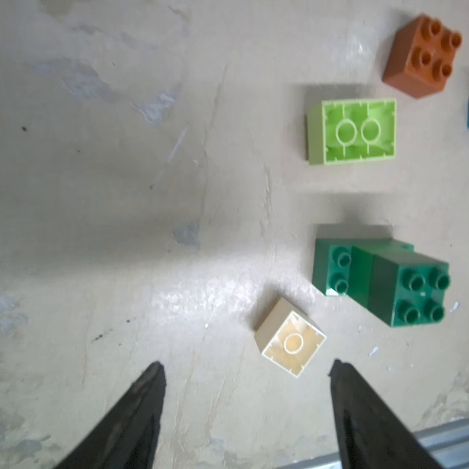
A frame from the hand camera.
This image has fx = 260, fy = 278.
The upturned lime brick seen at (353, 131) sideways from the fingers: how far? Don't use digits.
right by two inches
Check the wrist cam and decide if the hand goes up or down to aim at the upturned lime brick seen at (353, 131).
up
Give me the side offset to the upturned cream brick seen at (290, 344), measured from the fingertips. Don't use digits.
right by one inch
